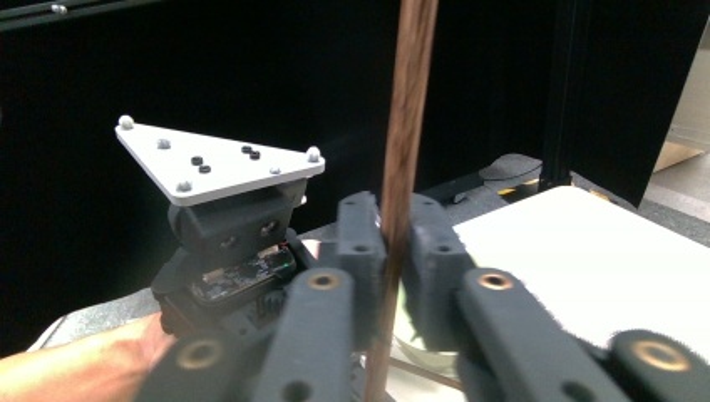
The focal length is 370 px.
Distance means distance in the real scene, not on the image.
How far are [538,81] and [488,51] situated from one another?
0.235 metres

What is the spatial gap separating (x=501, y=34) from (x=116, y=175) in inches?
58.78

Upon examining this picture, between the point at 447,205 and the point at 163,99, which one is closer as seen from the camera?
the point at 163,99

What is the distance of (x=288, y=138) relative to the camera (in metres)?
1.280

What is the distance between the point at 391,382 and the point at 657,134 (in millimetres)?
1267

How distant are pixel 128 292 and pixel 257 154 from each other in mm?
1427

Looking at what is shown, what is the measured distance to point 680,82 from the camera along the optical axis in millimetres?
1025

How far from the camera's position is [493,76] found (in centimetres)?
152.7

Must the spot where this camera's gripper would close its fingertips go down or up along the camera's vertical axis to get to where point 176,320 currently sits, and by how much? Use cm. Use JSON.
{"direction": "down", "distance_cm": 4.5}

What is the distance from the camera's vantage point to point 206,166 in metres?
0.150

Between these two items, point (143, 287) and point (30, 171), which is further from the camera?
point (143, 287)

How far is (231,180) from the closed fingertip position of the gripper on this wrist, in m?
0.072

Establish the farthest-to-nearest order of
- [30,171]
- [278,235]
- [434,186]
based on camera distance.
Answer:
[434,186]
[30,171]
[278,235]

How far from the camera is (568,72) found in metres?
1.306

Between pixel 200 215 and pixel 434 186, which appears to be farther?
pixel 434 186

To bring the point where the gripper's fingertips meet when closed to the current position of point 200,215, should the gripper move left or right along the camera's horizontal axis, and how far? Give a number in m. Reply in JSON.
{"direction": "left", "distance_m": 0.072}

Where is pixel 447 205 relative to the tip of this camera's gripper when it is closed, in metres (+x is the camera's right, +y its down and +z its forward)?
(0.440, 0.020, 1.629)

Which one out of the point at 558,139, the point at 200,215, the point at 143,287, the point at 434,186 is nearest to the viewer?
the point at 200,215

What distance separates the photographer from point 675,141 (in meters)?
1.401

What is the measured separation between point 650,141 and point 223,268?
1432 millimetres

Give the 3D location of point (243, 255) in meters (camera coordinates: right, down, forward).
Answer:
(-0.053, 0.027, 0.174)

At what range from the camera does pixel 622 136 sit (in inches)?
48.83

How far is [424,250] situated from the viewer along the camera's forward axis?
80 millimetres

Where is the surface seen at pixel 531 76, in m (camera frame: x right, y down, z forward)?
(0.723, -0.503, 1.474)

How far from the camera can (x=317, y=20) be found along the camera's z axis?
1142 mm

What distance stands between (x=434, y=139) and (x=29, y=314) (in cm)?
160.5

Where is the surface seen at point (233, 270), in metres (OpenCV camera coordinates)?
(-0.056, 0.033, 0.170)
